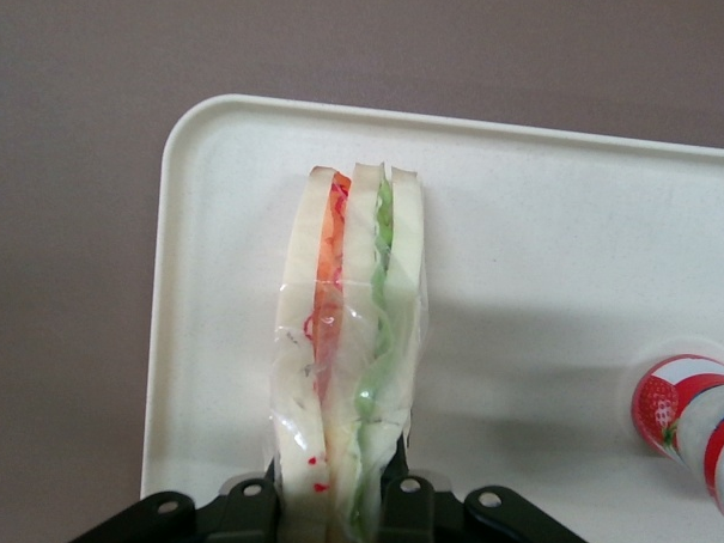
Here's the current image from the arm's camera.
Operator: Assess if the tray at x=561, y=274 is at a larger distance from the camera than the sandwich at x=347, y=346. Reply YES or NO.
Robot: YES.
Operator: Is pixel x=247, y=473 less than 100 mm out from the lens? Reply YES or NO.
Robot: NO.
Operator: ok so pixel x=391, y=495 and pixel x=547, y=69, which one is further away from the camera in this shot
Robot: Pixel x=547, y=69.
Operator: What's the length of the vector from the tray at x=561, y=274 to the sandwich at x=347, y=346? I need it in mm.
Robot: Approx. 130 mm.
